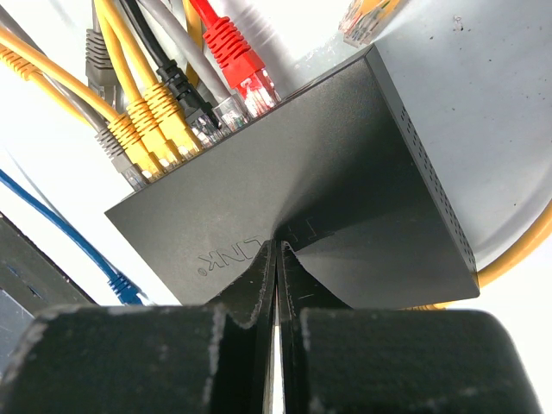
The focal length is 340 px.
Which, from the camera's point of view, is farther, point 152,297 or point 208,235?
point 152,297

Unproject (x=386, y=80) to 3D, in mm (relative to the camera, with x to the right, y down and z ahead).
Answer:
(37, -44, 116)

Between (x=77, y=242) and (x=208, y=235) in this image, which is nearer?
(x=208, y=235)

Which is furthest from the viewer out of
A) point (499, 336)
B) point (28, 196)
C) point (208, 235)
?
point (28, 196)

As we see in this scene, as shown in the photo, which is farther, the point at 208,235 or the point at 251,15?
the point at 208,235

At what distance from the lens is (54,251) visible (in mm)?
289

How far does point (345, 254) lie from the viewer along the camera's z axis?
0.143m

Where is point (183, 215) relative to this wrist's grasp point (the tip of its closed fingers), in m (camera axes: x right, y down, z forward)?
(-0.046, -0.014, 0.017)

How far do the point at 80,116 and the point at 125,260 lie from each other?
0.117 m

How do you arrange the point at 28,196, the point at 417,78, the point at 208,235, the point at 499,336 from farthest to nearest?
1. the point at 28,196
2. the point at 208,235
3. the point at 417,78
4. the point at 499,336

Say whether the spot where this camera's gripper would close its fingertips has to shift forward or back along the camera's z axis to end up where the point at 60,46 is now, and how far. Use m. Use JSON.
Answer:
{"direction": "forward", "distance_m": 0.022}

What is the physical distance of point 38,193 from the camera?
0.251m

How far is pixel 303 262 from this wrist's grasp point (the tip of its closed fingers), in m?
0.015

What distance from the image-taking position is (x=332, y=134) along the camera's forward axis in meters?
0.117

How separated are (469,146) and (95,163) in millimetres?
205

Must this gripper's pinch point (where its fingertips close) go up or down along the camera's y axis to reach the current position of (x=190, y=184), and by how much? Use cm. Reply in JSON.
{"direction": "up", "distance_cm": 2.8}

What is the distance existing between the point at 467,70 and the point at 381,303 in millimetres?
98

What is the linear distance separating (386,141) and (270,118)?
0.137 ft

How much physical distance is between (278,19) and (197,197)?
8.2 centimetres

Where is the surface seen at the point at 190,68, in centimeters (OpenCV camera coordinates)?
(-3.9, -6.1, 14.4)

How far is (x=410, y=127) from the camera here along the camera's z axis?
0.123 meters

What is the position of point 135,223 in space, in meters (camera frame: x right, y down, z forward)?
(-0.079, 0.008, 0.184)

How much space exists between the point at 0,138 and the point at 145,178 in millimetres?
140

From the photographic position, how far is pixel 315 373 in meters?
0.031

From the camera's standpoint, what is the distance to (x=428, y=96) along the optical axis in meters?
0.123

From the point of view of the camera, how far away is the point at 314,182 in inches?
5.12

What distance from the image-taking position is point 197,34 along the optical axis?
0.447ft
